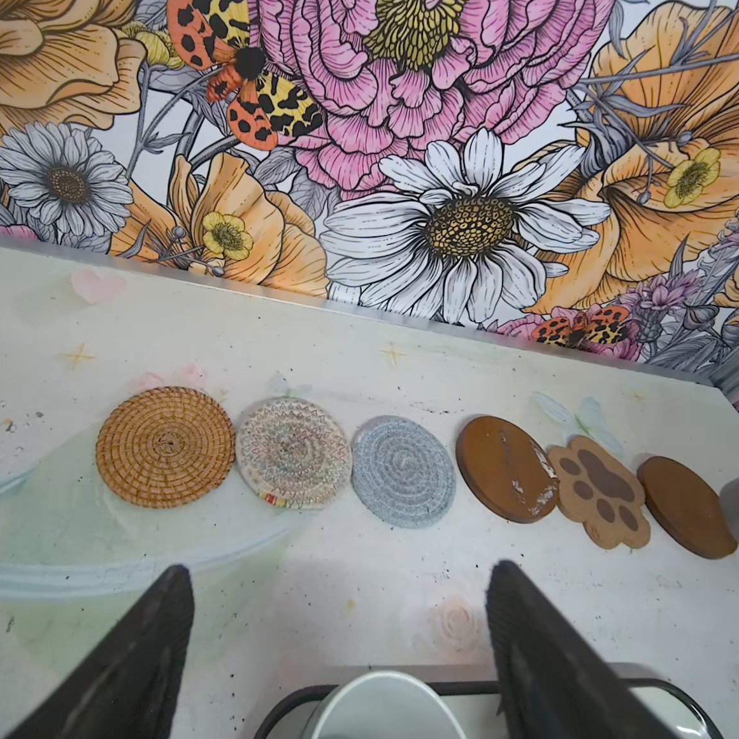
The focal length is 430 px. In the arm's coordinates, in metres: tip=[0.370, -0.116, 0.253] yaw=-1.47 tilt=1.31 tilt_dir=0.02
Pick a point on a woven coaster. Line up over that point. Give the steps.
Woven coaster: pixel (165, 446)
Going straight down, the gripper lands: below the image
Gap right in the image ≈ -0.081 m
Gap up in the image ≈ 0.177 m
Image right, in the arm's axes = (cos(yaw), sin(yaw)) = (cos(-1.47), sin(-1.47)) = (0.101, -0.995)
Image up, in the arm's axes = (-sin(yaw), cos(yaw)) = (0.995, 0.101)
Move = gap right × image right + gap up × image up = -0.081 × (0.101, -0.995) + 0.177 × (0.995, 0.101) = (0.168, 0.098) m
Goal = tip + move = (0.370, -0.116) + (0.168, 0.098) = (0.538, -0.018) m
Distance to move = √(0.168² + 0.098²) = 0.194 m
Lined up already (within 0.02 m)? 0.194 ≥ 0.02, so no
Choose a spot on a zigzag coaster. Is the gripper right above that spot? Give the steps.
Zigzag coaster: pixel (293, 453)
Going straight down, the gripper lands: below the image
Gap right in the image ≈ 0.026 m
Gap up in the image ≈ 0.189 m
Image right, in the arm's axes = (cos(yaw), sin(yaw)) = (cos(-1.47), sin(-1.47)) = (0.101, -0.995)
Image up, in the arm's axes = (-sin(yaw), cos(yaw)) = (0.995, 0.101)
Move = gap right × image right + gap up × image up = 0.026 × (0.101, -0.995) + 0.189 × (0.995, 0.101) = (0.191, -0.007) m
Goal = tip + move = (0.370, -0.116) + (0.191, -0.007) = (0.561, -0.123) m
Distance to move = √(0.191² + (-0.007)²) = 0.191 m
Lined up (within 0.02 m)? 0.191 ≥ 0.02, so no
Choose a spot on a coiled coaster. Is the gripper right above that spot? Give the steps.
Coiled coaster: pixel (402, 471)
Going straight down, the gripper lands: below the image
Gap right in the image ≈ 0.132 m
Gap up in the image ≈ 0.190 m
Image right, in the arm's axes = (cos(yaw), sin(yaw)) = (cos(-1.47), sin(-1.47)) = (0.101, -0.995)
Image up, in the arm's axes = (-sin(yaw), cos(yaw)) = (0.995, 0.101)
Move = gap right × image right + gap up × image up = 0.132 × (0.101, -0.995) + 0.190 × (0.995, 0.101) = (0.202, -0.112) m
Goal = tip + move = (0.370, -0.116) + (0.202, -0.112) = (0.572, -0.228) m
Distance to move = √(0.202² + (-0.112)²) = 0.231 m
Lined up (within 0.02 m)? 0.231 ≥ 0.02, so no
